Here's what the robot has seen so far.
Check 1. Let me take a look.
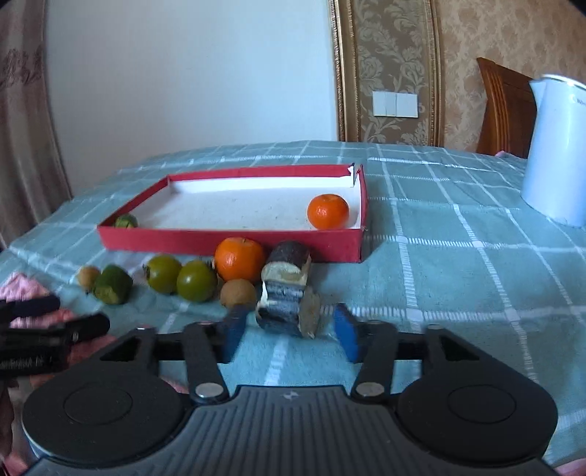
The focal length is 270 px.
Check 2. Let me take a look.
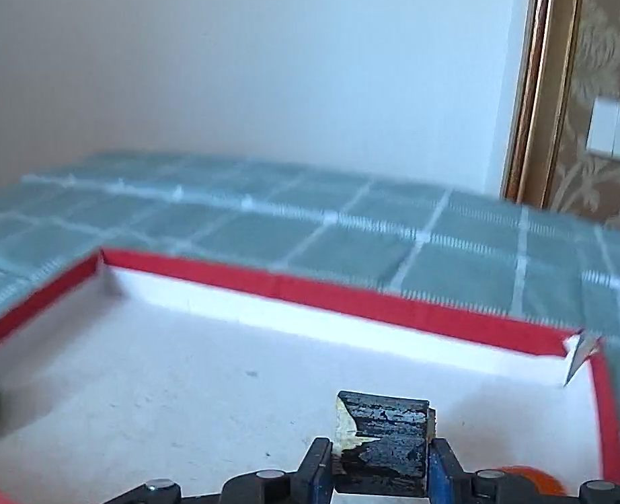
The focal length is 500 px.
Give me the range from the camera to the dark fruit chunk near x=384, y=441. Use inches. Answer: 4.9 inches
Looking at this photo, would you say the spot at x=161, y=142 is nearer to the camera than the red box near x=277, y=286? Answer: No
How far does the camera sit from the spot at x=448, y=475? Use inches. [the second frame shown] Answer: 3.8 inches
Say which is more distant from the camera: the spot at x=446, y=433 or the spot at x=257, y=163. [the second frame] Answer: The spot at x=257, y=163
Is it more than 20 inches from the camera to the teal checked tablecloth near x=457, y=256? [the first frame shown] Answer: No
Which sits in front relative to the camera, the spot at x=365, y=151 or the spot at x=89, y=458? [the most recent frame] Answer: The spot at x=89, y=458
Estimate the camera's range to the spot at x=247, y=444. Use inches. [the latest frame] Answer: 8.4 inches
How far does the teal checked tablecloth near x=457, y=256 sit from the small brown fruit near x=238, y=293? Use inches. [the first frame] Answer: 8.1 inches
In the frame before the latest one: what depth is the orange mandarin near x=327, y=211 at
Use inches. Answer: 10.7 inches
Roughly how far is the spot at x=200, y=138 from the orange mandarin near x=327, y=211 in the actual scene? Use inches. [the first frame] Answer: 32.9 inches
